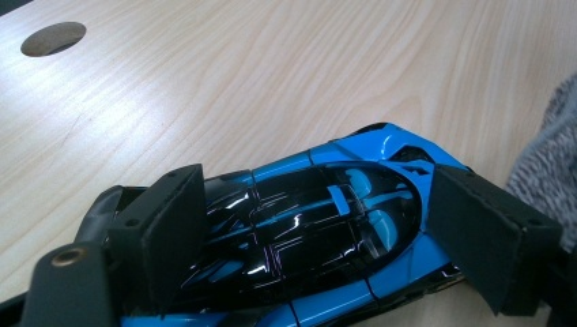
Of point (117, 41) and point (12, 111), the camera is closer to point (12, 111).
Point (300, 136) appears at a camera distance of 15.9 cm.
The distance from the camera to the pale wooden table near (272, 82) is 18.7 cm.
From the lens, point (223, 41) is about 21.8 cm away.
